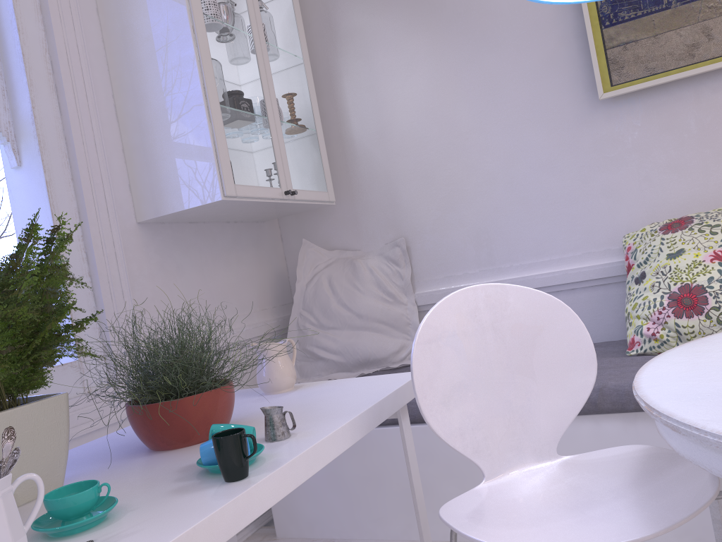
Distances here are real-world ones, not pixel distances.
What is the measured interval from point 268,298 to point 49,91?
1.27 metres

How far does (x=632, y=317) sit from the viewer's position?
2084 mm

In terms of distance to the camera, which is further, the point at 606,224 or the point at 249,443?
the point at 606,224

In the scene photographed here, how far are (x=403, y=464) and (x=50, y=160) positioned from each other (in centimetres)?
151

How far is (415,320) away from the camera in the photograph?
2754 millimetres

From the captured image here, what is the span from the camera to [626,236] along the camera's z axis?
2.36 meters

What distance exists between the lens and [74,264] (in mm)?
2012

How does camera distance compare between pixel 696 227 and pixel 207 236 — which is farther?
pixel 207 236

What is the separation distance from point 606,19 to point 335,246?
1.47 m

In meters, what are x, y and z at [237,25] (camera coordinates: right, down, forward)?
(-0.46, -0.91, 2.31)

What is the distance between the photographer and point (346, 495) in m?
2.19

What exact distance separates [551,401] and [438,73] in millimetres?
1750

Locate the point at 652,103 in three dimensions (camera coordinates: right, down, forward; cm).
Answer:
(110, -63, 236)

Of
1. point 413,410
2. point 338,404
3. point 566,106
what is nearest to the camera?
point 338,404

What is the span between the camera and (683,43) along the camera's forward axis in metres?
2.25

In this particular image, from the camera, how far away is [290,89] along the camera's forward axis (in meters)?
2.60

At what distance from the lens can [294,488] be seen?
1.08 m

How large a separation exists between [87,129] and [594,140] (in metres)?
1.87

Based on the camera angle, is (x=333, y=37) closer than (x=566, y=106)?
No

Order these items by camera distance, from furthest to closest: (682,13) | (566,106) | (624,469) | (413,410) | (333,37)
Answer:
1. (333,37)
2. (566,106)
3. (682,13)
4. (413,410)
5. (624,469)

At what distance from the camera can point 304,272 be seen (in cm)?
285

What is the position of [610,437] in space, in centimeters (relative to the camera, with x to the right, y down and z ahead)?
(72, 48, 181)

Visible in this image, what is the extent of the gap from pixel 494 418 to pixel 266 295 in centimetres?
172
